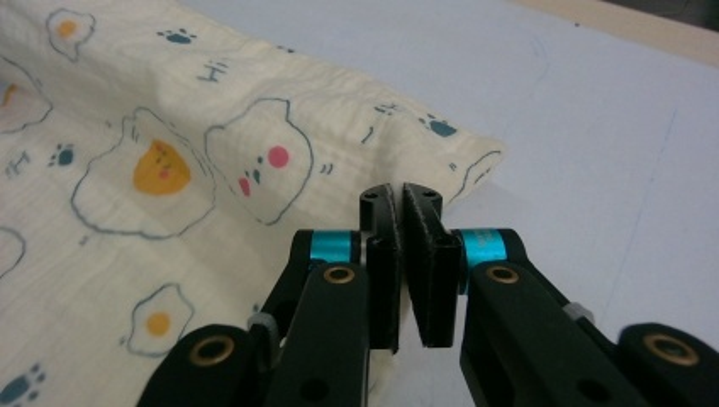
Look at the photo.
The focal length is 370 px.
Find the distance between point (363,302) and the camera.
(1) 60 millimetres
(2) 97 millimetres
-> (1) 60 millimetres
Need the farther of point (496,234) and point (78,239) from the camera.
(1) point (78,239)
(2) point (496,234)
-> (1) point (78,239)
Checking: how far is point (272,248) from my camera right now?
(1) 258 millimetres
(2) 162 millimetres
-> (2) 162 millimetres
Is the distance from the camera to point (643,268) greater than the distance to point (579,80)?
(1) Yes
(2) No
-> (2) No
